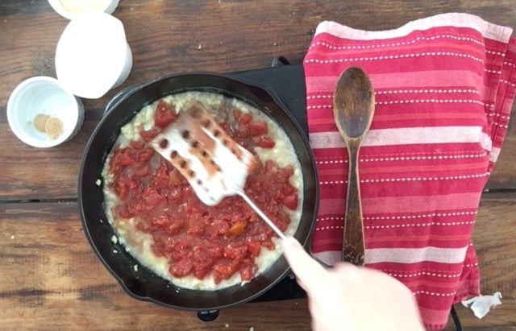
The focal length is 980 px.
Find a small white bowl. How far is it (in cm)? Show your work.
Location: (43, 105)
Endpoints: (7, 103), (83, 118)
Span in pixels = sqrt((83 - 7)**2 + (118 - 103)**2) = 77 px
Actual span ~ 9.9 cm
Distance from the camera = focal length * actual span / span in pixels = 980 * 9.9 / 77 = 126.0 cm
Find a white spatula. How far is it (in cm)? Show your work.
Location: (207, 158)
Endpoints: (173, 122), (285, 237)
Span in pixels = sqrt((285 - 173)**2 + (237 - 122)**2) = 161 px
Actual span ~ 19.2 cm
Distance from the camera = focal length * actual span / span in pixels = 980 * 19.2 / 161 = 116.9 cm
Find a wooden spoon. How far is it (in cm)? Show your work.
Location: (354, 134)
Endpoints: (354, 67), (354, 263)
Span in pixels = 263 - 67 = 196 px
Actual span ~ 23.5 cm
Distance from the camera = focal length * actual span / span in pixels = 980 * 23.5 / 196 = 117.5 cm
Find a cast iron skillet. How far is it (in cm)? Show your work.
Location: (104, 230)
Endpoints: (130, 295), (243, 80)
Span in pixels = sqrt((243 - 130)**2 + (295 - 80)**2) = 243 px
Actual span ~ 29.3 cm
Distance from the camera = focal length * actual span / span in pixels = 980 * 29.3 / 243 = 118.2 cm
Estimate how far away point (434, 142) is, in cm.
118.1
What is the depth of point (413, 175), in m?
1.18
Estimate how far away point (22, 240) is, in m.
1.26
